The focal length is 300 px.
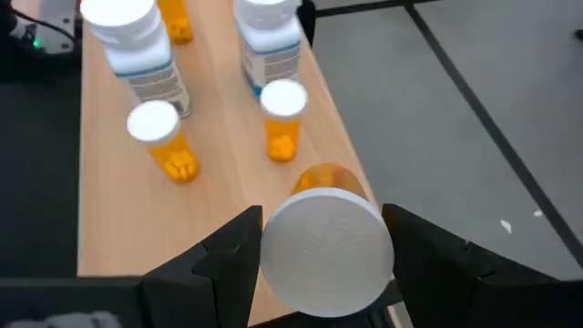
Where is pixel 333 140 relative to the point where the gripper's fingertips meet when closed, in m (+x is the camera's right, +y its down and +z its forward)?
(0.021, -0.037, 0.118)

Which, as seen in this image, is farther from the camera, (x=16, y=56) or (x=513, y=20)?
(x=513, y=20)

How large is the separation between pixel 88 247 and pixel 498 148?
1.634 meters

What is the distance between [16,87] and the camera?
1.316 feet

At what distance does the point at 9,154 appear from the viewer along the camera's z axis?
14.18 inches

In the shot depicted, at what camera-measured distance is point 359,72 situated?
1549mm

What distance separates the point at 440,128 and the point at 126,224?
4.881 ft

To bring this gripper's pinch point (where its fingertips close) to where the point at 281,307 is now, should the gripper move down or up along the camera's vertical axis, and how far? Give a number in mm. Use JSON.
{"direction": "down", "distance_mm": 67}

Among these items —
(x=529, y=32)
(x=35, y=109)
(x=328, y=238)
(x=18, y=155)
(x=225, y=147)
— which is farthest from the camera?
(x=529, y=32)

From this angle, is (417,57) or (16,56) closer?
(16,56)

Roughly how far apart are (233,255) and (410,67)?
173.9cm

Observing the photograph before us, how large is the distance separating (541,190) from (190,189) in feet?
5.257

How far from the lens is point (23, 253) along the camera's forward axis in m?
0.314

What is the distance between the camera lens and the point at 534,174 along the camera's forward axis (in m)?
1.325

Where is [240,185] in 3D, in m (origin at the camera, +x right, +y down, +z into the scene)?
(-0.037, 0.014, 0.207)

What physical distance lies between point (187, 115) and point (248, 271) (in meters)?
0.172

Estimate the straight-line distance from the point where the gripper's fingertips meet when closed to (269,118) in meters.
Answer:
0.082

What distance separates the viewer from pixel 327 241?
0.303ft

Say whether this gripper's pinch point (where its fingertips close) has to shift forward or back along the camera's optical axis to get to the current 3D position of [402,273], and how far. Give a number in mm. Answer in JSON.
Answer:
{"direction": "back", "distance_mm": 21}

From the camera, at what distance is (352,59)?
1588 mm

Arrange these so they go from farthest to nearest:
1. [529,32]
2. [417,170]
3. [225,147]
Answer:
[529,32], [417,170], [225,147]

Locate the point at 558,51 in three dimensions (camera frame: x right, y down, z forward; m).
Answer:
(1.552, -0.663, 1.703)

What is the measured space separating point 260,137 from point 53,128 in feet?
1.076

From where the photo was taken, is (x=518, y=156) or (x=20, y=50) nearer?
(x=20, y=50)

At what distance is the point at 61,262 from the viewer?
31.2cm

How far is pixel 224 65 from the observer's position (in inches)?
9.92

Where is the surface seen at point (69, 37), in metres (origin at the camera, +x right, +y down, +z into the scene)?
(-0.319, -0.182, 0.416)
